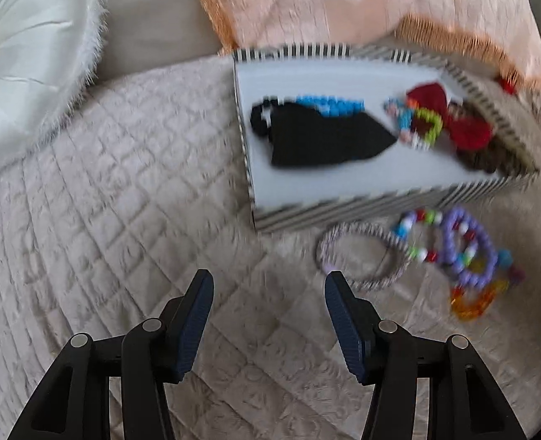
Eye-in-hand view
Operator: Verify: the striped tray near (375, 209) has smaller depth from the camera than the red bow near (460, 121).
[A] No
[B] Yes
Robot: [B] Yes
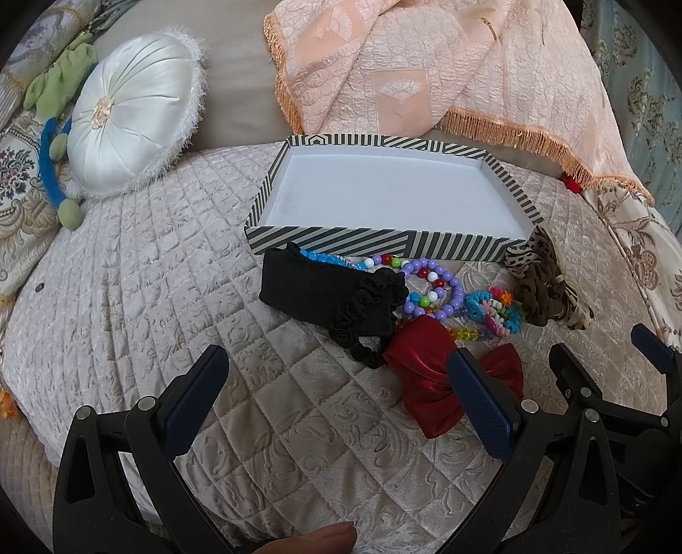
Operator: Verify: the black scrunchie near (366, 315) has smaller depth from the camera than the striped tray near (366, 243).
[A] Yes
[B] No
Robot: [A] Yes
